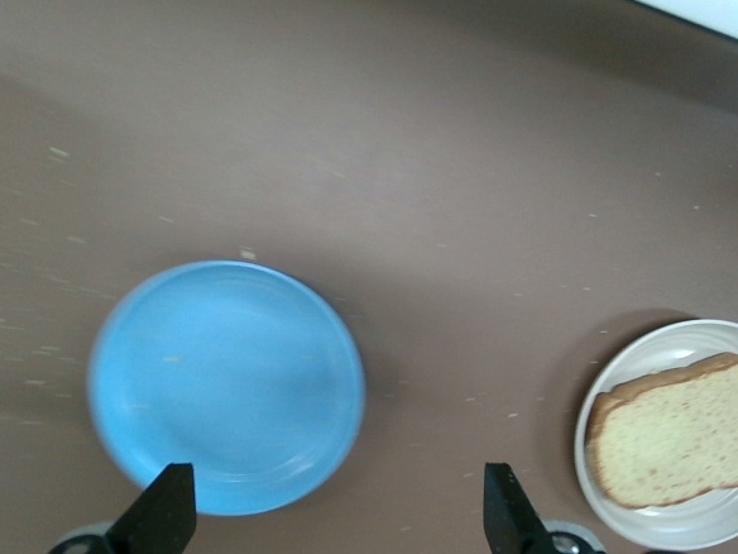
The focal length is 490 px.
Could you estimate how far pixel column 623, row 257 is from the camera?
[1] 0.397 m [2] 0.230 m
[1]
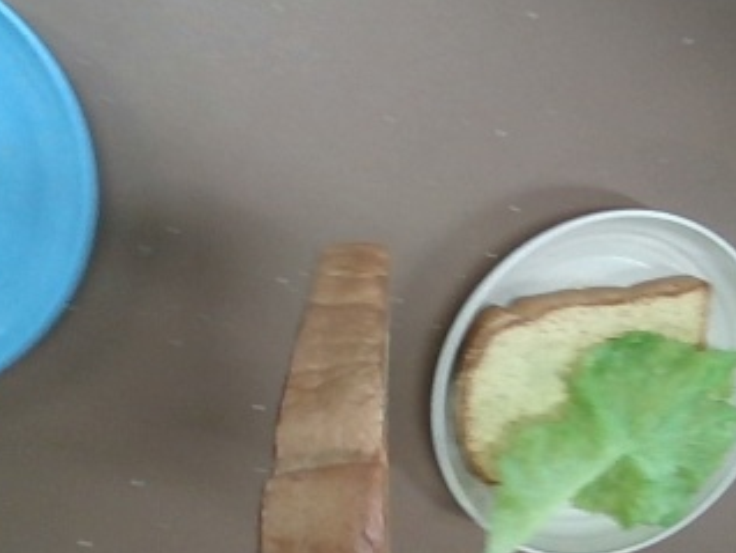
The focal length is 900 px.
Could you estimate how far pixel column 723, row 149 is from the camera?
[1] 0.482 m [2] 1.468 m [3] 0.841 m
[1]
